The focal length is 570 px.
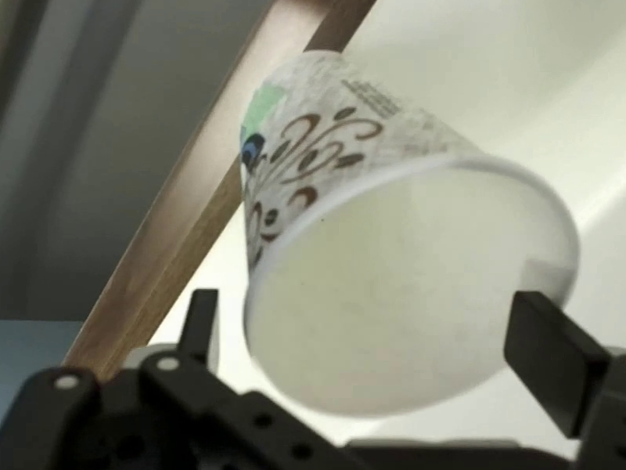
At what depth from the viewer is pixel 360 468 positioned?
7.9 cm

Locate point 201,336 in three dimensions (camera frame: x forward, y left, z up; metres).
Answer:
(0.129, 0.026, -0.023)

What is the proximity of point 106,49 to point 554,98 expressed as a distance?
295mm

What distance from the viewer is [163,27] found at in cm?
41.6

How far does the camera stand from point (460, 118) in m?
0.30

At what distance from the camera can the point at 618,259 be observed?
470 mm

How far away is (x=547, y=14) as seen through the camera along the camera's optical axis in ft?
0.93

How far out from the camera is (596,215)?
1.570 ft

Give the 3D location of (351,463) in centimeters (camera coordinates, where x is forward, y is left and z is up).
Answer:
(8.0, -0.5, -3.2)

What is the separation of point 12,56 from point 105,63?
6.3 centimetres

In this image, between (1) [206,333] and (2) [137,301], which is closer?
(1) [206,333]

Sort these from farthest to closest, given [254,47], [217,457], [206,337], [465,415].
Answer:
[465,415], [254,47], [206,337], [217,457]

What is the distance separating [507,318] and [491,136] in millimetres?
175

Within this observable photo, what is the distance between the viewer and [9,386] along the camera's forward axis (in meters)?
0.57

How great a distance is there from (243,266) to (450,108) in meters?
0.13

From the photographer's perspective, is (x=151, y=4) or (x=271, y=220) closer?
(x=271, y=220)

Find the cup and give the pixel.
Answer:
[329,140]

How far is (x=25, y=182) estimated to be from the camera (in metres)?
0.44
